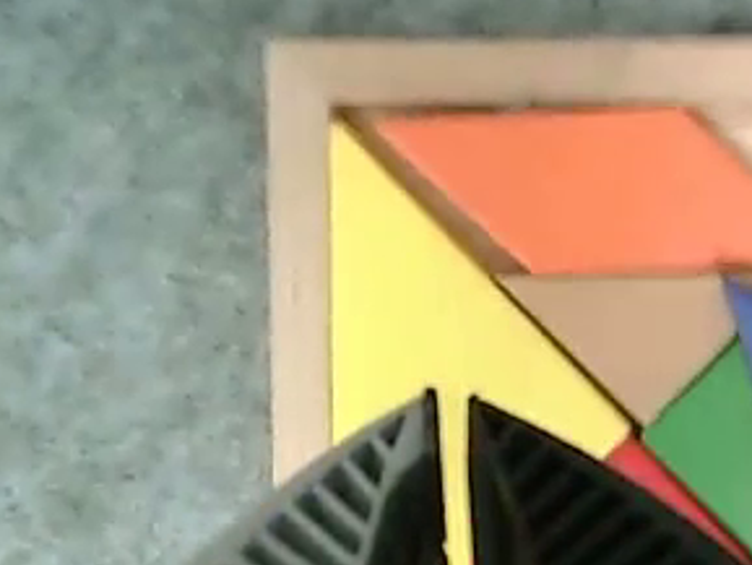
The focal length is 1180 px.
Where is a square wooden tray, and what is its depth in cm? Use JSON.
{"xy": [654, 61], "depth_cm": 18.2}
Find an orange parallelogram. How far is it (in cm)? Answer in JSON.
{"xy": [586, 180], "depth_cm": 18.2}
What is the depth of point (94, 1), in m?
0.20
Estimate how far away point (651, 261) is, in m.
0.18
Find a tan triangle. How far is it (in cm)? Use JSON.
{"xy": [633, 339], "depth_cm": 18.4}
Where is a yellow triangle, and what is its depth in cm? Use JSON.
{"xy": [391, 313], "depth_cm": 18.6}
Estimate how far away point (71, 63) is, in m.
0.20
